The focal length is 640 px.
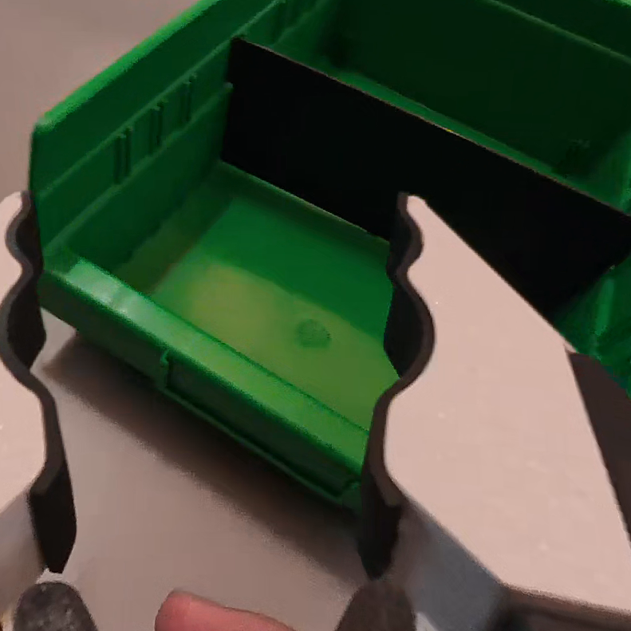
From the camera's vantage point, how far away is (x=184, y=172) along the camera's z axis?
302 mm

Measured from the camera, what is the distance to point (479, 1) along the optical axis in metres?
0.372

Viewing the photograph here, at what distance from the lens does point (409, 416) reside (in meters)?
0.083

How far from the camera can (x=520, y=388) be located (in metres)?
0.089

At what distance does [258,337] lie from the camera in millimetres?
290

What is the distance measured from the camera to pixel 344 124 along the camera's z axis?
0.980ft

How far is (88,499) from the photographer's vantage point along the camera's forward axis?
23.1 centimetres
